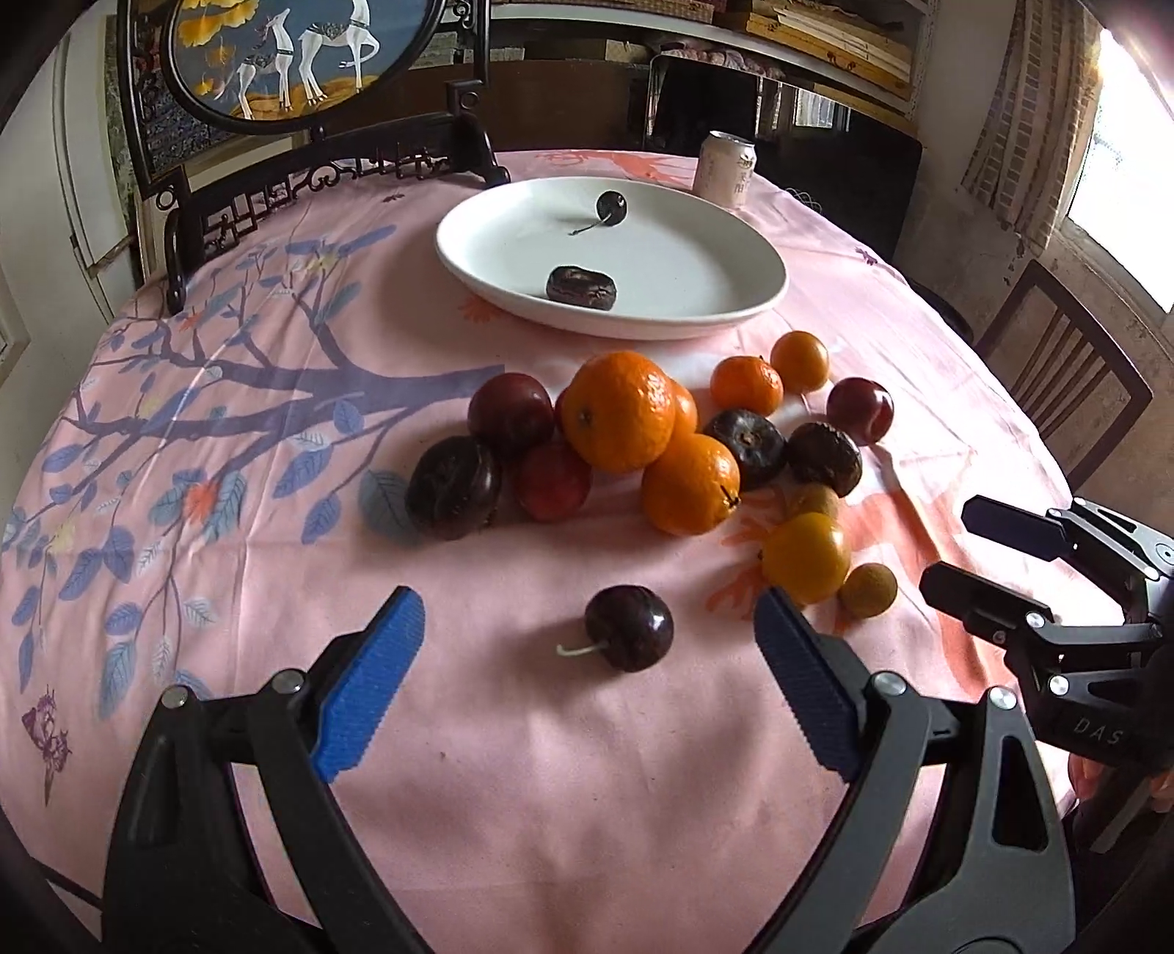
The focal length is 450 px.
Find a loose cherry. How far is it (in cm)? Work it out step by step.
Pixel: (630, 627)
Opposite edges: (583, 615), (672, 641)
Span in the image = √((672 − 583)² + (641 − 615)²) = 93 px
Real span ≈ 3.1 cm
Distance = focal length × real span / span in the image = 450 × 3.1 / 93 = 15.0 cm
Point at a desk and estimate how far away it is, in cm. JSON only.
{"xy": [513, 807], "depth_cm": 11.4}
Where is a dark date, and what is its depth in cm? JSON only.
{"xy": [580, 287], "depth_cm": 24.6}
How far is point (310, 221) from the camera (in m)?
0.372
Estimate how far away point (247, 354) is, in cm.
23.7
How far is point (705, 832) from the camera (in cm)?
11.0
